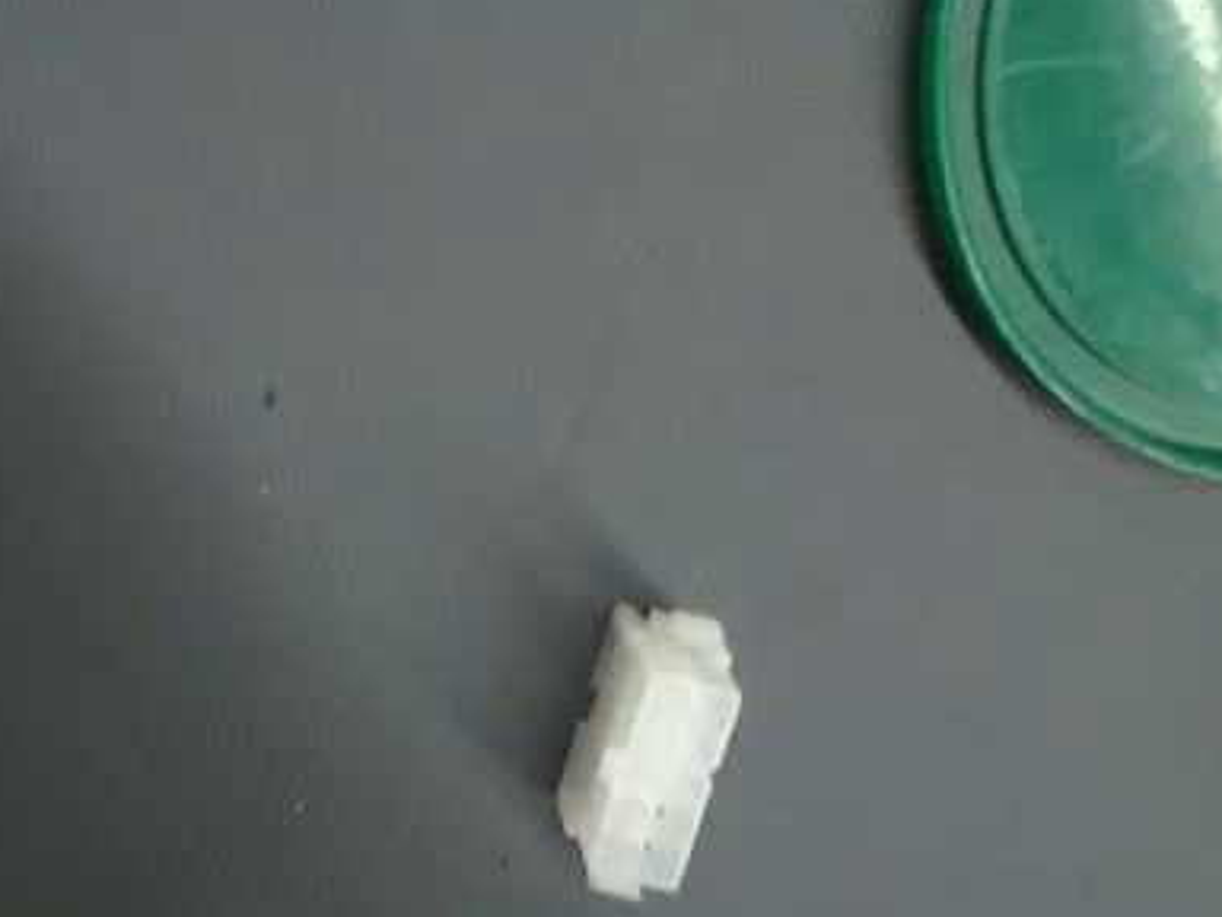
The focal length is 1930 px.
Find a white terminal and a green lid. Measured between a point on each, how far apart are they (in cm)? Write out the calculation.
White terminal: at (650, 753), depth ≈ 19.7 cm
Green lid: at (1179, 227), depth ≈ 19.6 cm
Offset in the image plane ≈ 7.5 cm
Depth offset = 19.7 - 19.6 = 0.1 cm
Total distance = √(offset in the image plane² + depth offset²) = √(7.5² + 0.1²) = 7.5 cm
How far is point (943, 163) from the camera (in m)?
0.193
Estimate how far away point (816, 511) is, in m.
0.208
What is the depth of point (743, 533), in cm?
20.9
